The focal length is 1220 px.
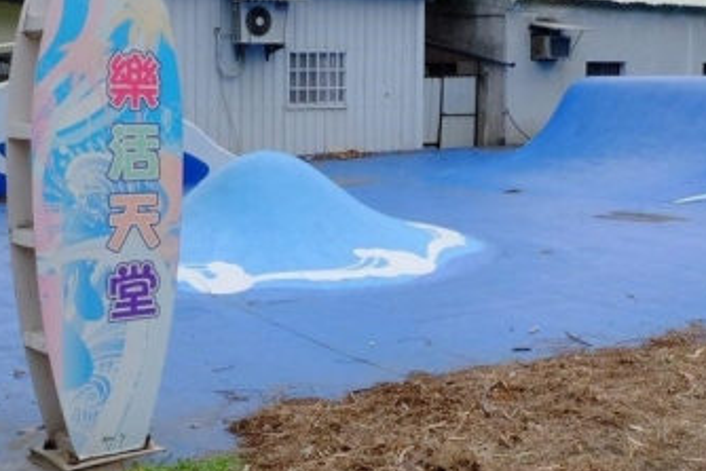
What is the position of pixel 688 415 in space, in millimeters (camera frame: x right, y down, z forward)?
(1338, 718, 4831)

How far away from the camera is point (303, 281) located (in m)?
7.73

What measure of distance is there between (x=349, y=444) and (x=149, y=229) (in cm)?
107

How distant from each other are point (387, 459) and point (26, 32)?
191 cm

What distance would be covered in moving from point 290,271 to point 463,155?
32.8 feet

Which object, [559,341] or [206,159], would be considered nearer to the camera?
[559,341]

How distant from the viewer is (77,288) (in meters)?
4.19

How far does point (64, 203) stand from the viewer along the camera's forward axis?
4115 millimetres

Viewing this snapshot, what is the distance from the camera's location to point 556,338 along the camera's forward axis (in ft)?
20.7

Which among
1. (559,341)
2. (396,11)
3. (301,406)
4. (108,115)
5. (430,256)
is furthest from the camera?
(396,11)

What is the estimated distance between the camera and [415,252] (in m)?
8.59

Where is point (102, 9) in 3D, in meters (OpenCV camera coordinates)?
(-0.84, -0.76, 4.12)

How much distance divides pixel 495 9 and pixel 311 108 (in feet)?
12.6

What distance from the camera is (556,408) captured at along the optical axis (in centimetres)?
492

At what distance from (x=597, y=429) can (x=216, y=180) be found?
15.8 feet

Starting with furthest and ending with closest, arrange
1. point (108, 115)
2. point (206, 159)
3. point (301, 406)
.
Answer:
point (206, 159) > point (301, 406) > point (108, 115)

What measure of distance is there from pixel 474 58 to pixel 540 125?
60.3 inches

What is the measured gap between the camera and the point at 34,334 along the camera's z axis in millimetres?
4227

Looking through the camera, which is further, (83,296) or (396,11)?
(396,11)

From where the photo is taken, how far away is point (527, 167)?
48.8 ft

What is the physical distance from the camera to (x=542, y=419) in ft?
15.7

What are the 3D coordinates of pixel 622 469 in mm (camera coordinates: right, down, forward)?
(930, 810, 4189)

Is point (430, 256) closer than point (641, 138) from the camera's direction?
Yes
